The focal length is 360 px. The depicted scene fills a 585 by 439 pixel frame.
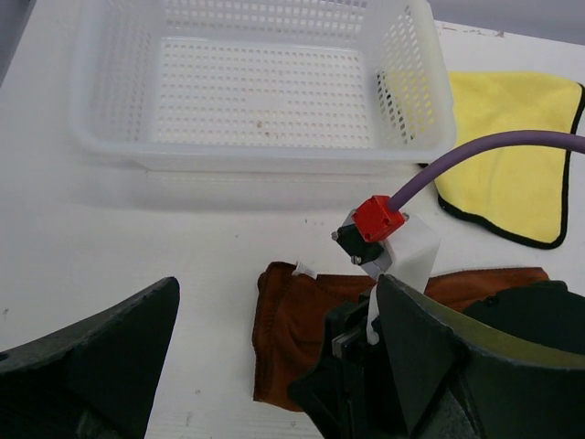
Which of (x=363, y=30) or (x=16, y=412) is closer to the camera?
(x=16, y=412)

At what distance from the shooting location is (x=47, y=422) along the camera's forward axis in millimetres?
68

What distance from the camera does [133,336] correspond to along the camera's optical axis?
105 mm

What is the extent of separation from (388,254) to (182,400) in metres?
0.250

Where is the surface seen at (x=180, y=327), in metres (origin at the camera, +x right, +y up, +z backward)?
(-0.114, -0.102, -0.342)

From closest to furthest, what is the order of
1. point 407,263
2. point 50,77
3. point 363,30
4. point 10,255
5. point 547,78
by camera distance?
point 407,263 → point 10,255 → point 50,77 → point 363,30 → point 547,78

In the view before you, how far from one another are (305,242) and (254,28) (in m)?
0.288

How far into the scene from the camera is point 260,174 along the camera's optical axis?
1.336 feet

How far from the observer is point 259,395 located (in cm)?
32.1

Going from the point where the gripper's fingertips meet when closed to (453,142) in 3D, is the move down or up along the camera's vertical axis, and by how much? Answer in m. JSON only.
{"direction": "up", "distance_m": 0.100}

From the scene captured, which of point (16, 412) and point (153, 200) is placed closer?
point (16, 412)

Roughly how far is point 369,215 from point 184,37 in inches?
15.76

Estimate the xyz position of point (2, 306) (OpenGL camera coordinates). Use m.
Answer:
(-0.275, -0.078, -0.327)

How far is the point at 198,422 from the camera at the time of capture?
0.318 m

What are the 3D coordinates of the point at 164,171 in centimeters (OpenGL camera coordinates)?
(-14.9, 5.7, -39.4)

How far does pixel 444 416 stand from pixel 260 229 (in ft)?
1.031

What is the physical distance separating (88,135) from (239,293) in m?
0.195

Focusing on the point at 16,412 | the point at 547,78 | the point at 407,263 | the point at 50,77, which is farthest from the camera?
the point at 547,78

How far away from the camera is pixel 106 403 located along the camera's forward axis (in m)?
0.090

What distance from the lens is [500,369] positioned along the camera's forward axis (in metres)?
0.063

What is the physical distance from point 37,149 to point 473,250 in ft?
1.649

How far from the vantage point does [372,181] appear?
1.398 feet

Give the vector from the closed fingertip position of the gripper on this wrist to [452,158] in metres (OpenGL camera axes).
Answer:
(0.080, 0.054, -0.017)

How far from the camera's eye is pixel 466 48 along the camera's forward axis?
1.733 feet

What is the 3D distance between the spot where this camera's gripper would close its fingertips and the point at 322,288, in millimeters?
208

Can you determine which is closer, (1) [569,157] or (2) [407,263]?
(2) [407,263]

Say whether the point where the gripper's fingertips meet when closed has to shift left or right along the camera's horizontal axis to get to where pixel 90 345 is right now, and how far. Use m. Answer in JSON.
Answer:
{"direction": "left", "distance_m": 0.041}
